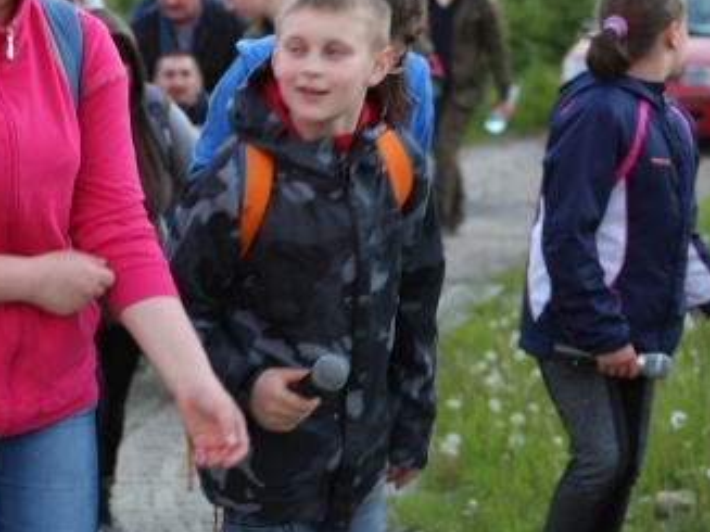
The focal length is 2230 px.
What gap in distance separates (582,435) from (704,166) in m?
15.2

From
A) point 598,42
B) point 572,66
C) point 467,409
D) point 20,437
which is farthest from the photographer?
point 572,66

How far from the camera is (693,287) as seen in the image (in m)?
6.28

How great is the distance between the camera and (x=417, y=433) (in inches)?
183

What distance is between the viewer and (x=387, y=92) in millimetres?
4648

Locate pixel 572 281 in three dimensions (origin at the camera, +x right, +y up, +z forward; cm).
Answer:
(57, -4, 581)

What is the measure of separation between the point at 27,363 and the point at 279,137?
0.73m

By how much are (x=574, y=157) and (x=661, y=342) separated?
57cm

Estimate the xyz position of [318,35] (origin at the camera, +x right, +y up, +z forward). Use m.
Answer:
(-0.07, 0.45, 4.36)

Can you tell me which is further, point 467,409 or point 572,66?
point 572,66

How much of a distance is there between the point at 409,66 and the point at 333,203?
171 cm

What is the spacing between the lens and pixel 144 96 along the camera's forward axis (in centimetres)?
690

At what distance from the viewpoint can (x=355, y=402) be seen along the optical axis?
174 inches

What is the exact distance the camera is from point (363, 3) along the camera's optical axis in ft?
14.5

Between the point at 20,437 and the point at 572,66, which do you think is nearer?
the point at 20,437

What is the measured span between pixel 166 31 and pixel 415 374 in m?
5.74

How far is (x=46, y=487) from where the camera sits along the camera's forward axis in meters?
4.05

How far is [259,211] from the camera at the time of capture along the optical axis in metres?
4.33

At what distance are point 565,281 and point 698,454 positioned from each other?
187cm

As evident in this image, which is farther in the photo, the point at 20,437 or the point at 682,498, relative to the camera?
the point at 682,498

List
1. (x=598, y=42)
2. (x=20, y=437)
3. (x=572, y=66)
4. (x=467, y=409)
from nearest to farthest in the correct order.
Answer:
(x=20, y=437) → (x=598, y=42) → (x=467, y=409) → (x=572, y=66)

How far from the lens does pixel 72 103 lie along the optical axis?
4.06 meters

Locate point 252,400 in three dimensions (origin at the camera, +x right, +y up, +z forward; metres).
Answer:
(-0.20, -0.26, 4.31)
